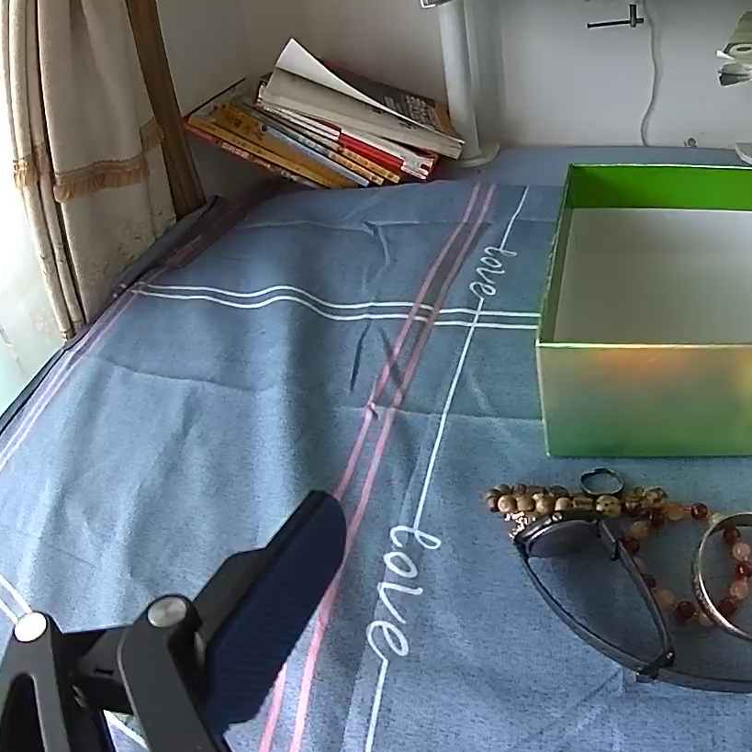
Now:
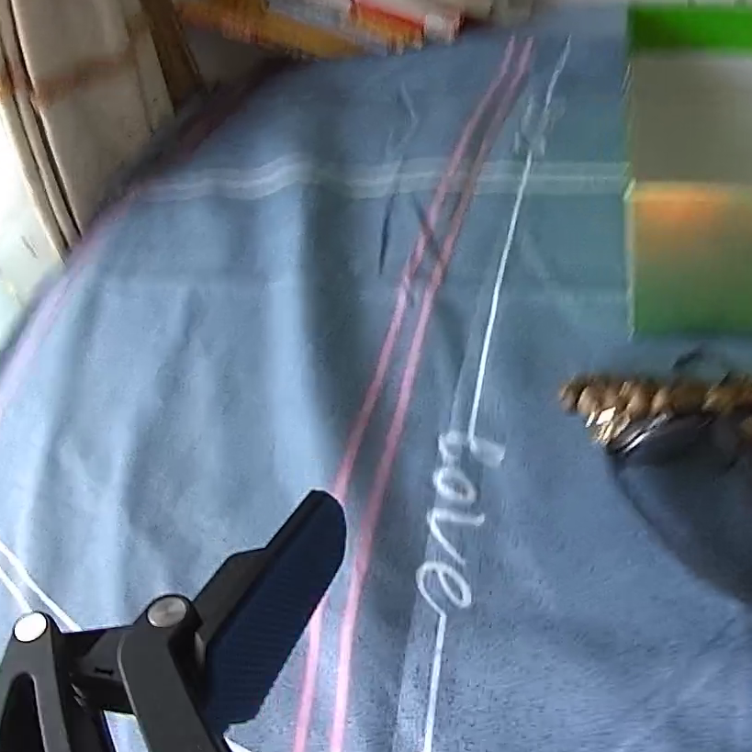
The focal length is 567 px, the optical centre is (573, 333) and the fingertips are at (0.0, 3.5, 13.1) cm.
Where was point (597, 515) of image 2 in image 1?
[509, 591]
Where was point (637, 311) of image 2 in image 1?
[550, 439]
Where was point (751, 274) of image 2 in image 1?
[645, 408]
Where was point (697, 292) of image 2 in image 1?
[599, 424]
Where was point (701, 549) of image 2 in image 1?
[589, 621]
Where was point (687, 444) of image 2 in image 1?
[581, 541]
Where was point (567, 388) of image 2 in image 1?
[490, 494]
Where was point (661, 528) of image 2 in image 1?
[559, 604]
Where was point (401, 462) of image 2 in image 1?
[360, 545]
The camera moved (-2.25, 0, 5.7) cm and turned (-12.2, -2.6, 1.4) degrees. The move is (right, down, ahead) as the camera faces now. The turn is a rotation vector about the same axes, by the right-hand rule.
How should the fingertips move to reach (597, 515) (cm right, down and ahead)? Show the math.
In image 1: (509, 591)
Lens distortion: too large to triangulate
Depth ≈ 18.1 cm
Right of the camera ≈ 0.8 cm
Down from the camera ≈ 6.0 cm
From the fingertips = (right, down, depth) − fingertips = (0.8, 6.0, 18.1) − (0.0, 3.5, 13.1) = (0.8, 2.5, 5.0) cm
Between the fingers? no
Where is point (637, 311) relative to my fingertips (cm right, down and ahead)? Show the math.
In image 1: (550, 439)
Lens distortion: small
With the camera's turn undone = (550, 439) rotated by (12.2, 2.6, -1.4) degrees = (577, 317)
Disparity in x = 577 − 637 = -60 px
Pixels from centre = 577 − 573 = 4 px
Depth = (focal length × move right − pixels from centre × move ahead) / disparity = (567 × (-2.25) − 4 × 5.7) / (-60) = (-1275.75 − 22.8) / (-60) = -1298.55 / (-60) = 21.6 cm
Right of the camera = (x − centre x) × depth / focal length = (637 − 573) × 21.6 / 567 = 2.4 cm
Down from the camera = (y − centre y) × depth / focal length = (311 − 333) × 21.6 / 567 = -0.8 cm
From the fingertips = (right, down, depth) − fingertips = (2.4, -0.8, 21.6) − (0.0, 3.5, 13.1) = (2.4, -4.3, 8.5) cm
Between the fingers? no
